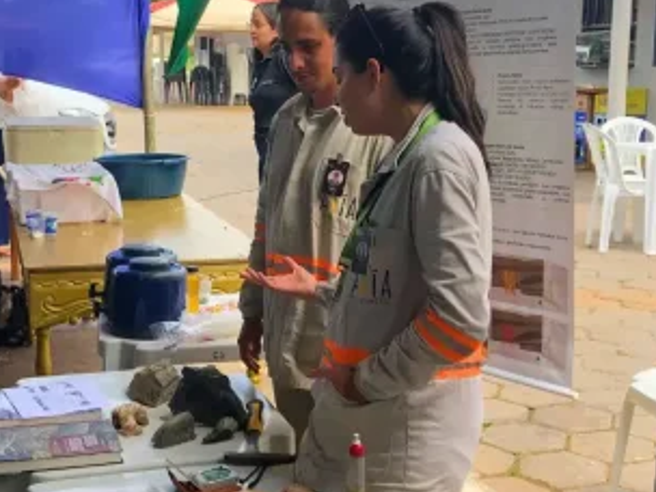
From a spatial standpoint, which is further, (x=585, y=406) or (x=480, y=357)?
(x=585, y=406)

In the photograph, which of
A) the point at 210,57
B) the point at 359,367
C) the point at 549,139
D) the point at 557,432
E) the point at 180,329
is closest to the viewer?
the point at 359,367

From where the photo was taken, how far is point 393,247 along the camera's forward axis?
1623 millimetres

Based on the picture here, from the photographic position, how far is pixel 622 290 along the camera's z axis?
6.42 metres

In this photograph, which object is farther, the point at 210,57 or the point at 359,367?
the point at 210,57

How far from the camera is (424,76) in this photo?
5.56 feet

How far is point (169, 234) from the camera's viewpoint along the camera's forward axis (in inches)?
153

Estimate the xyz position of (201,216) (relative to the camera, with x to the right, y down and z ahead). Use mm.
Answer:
(-568, -131, 4316)

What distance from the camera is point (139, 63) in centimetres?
518

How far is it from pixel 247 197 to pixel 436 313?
858cm

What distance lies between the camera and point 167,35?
22000 millimetres

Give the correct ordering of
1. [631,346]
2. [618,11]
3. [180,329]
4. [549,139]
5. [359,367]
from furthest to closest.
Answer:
[618,11] > [631,346] > [180,329] > [549,139] > [359,367]

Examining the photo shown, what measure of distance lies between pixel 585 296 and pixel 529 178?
4301 mm

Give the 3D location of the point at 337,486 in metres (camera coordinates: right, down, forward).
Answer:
(0.02, 0.42, 1.71)

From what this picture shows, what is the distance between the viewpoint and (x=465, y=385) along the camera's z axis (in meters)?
1.74

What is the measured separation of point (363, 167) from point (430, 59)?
0.52 meters

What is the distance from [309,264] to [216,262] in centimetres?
128

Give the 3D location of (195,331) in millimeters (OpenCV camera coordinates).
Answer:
(-397, 255, 2876)

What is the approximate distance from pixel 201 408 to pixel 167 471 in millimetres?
247

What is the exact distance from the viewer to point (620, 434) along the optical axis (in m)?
3.19

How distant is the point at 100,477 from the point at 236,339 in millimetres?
1055

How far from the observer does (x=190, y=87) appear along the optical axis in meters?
25.9

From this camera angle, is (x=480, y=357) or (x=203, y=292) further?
(x=203, y=292)
